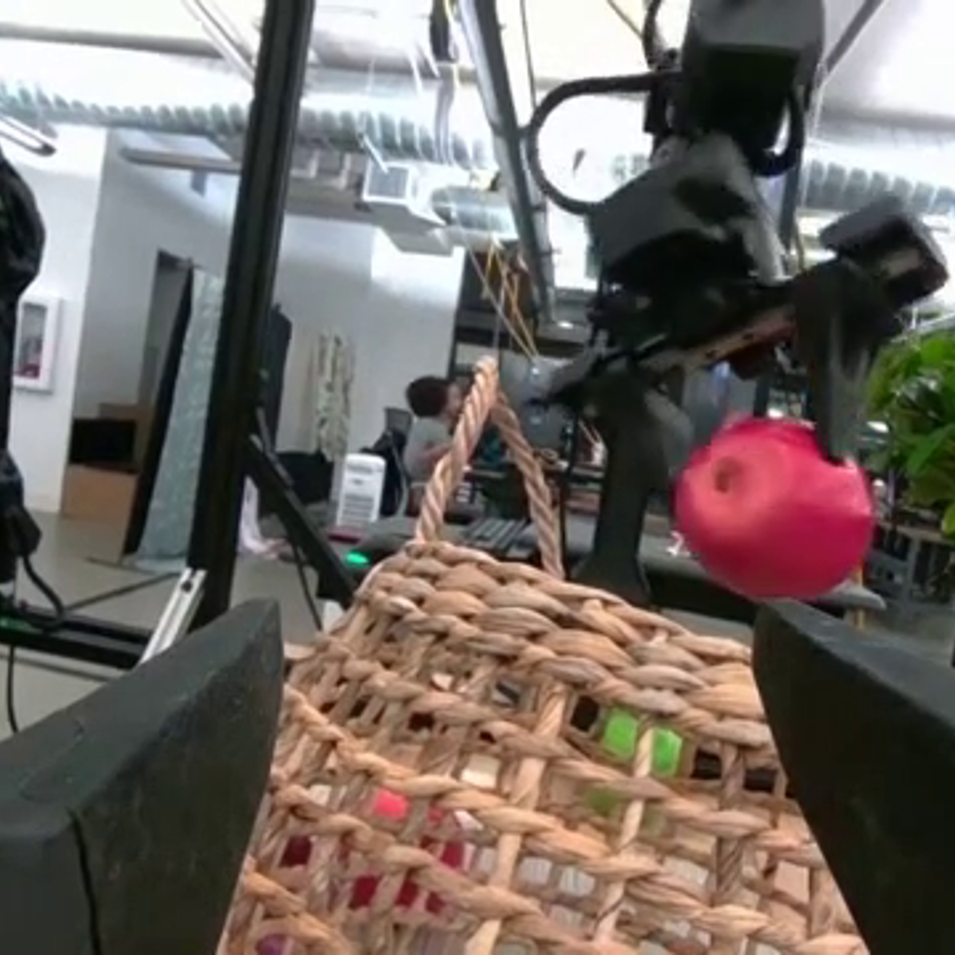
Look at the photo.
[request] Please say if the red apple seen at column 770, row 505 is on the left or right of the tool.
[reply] It's right for the red apple seen at column 770, row 505.
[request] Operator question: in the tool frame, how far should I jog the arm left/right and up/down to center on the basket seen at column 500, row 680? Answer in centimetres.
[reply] The alignment correction needed for the basket seen at column 500, row 680 in the gripper's own frame is 0.3 cm right and 7.5 cm down.
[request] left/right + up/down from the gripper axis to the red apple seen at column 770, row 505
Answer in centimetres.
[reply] The gripper should go 11.9 cm right and 7.4 cm down.
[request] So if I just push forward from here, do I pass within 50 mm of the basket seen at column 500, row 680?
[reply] No.
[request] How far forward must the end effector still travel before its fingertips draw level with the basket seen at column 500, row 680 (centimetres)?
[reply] Around 10.3 cm to go.
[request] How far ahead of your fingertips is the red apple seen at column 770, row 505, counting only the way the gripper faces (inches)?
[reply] Close to 8.9 in.
